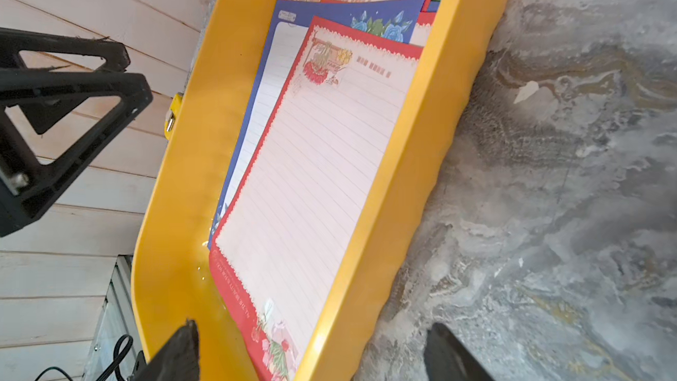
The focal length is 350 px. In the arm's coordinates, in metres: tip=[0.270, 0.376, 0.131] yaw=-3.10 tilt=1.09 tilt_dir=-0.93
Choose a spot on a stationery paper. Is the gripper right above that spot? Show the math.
Stationery paper: pixel (293, 213)
Spot straight below the gripper: (488, 322)
Gap right in the picture ~ -0.136 m
Gap up in the picture ~ 0.066 m
Picture right, in the arm's axes = (cos(yaw), sin(yaw)) = (cos(-3.10), sin(-3.10)) = (-0.999, -0.042)
Picture up, in the arm's axes = (-sin(yaw), cos(yaw)) = (0.042, -0.999)
Move = gap right * picture right + gap up * picture up = -0.136 * (-0.999, -0.042) + 0.066 * (0.042, -0.999) = (0.139, -0.060) m
Target = tip + move = (0.270, 0.376) + (0.139, -0.060) = (0.409, 0.316) m
Distance to move = sqrt(0.139**2 + (-0.060)**2) = 0.151 m
Lined up (within 0.02 m)? 0.151 >= 0.02, so no
